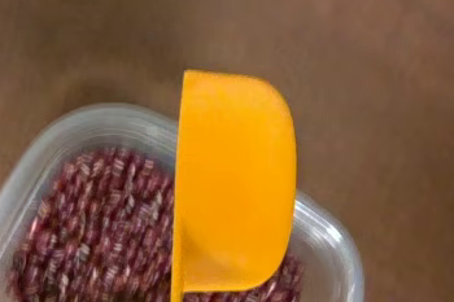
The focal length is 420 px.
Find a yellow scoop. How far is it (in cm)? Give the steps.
Position in the image: (236, 141)
Opposite edges: (230, 290), (239, 75)
Apparent size = √((239 − 230)² + (290 − 75)²) = 215 px
Physical size ≈ 5.6 cm
Depth = focal length × physical size / apparent size = 420 × 5.6 / 215 = 10.9 cm
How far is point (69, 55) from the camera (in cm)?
23.9
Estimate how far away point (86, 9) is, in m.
0.243
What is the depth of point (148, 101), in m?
0.249
